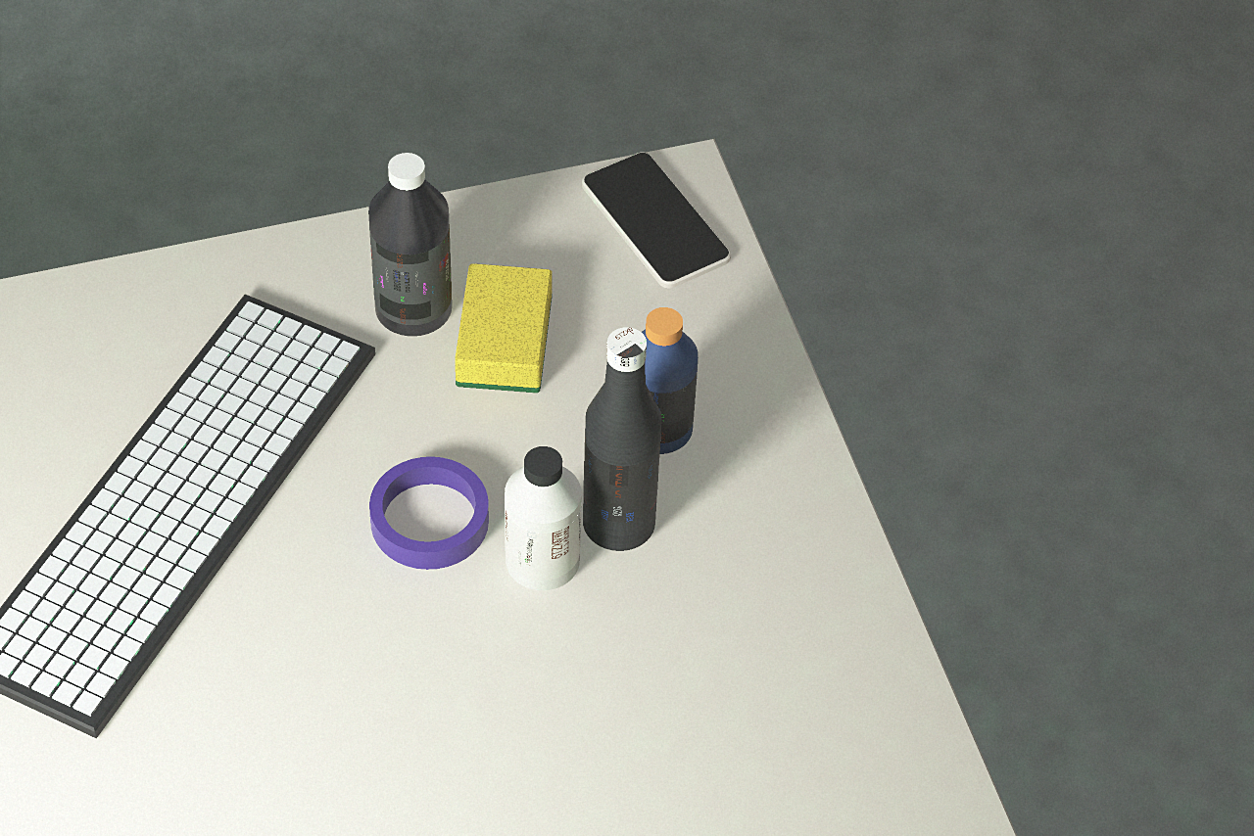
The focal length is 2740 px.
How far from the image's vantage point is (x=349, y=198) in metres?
3.431

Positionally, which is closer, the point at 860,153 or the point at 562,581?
the point at 562,581

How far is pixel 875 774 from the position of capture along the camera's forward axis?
2.118 meters

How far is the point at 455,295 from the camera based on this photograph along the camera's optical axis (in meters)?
2.408

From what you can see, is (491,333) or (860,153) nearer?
(491,333)

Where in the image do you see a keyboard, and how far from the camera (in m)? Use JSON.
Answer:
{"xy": [170, 512], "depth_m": 2.233}

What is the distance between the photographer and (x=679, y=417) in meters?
2.273

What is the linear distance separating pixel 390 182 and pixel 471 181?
1.196 meters

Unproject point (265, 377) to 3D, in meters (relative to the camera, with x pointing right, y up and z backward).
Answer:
(-0.306, 0.034, -2.323)

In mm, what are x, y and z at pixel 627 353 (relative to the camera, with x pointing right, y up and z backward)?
(0, 48, -2072)

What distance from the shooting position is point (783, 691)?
2163mm

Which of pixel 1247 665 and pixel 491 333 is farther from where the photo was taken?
pixel 1247 665

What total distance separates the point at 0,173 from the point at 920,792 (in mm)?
1775

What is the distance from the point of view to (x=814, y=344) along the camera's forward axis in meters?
3.306

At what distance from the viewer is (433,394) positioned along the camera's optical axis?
2338mm

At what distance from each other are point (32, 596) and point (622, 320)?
564 millimetres

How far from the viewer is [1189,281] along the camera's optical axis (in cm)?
338.5

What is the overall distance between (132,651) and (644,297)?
1.842 ft
